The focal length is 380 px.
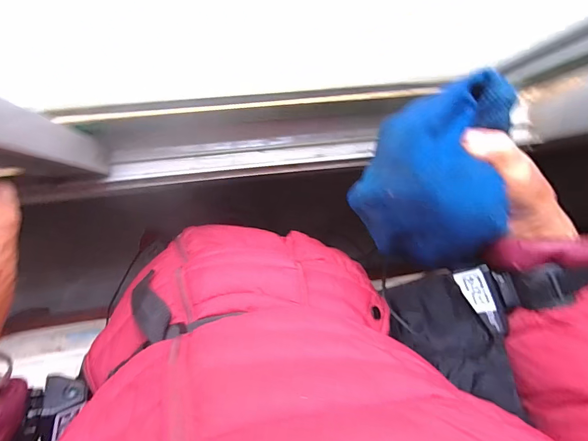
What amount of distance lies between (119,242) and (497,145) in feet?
4.00

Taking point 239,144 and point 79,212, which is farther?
point 79,212

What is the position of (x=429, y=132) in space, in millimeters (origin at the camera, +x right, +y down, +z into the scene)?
(113, -75, 330)

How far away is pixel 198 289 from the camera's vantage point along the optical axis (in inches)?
14.58

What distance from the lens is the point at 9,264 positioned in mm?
221

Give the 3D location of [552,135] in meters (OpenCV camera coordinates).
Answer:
(0.313, -0.106, 0.495)

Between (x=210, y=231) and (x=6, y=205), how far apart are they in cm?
29.0

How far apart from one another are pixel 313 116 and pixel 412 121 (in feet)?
1.23

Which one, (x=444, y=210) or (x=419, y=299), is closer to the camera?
(x=444, y=210)

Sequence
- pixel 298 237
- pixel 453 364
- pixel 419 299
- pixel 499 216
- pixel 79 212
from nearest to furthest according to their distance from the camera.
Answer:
pixel 499 216 → pixel 298 237 → pixel 453 364 → pixel 419 299 → pixel 79 212

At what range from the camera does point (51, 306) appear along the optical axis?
1133 mm

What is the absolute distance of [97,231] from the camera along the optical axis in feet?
3.91

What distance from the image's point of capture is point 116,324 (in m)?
0.39

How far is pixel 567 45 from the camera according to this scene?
336 mm

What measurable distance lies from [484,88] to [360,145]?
18.2 cm

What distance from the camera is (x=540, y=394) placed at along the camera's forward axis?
338mm

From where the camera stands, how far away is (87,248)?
118.3 cm

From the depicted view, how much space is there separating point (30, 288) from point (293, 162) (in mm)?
1039

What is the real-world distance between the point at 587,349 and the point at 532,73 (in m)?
0.24

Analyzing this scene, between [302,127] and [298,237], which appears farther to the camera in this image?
[302,127]

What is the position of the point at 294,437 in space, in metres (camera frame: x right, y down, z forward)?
(-0.001, 0.091, 0.162)

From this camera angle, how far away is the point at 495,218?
0.31 metres

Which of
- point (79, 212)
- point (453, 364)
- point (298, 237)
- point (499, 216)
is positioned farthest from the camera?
point (79, 212)
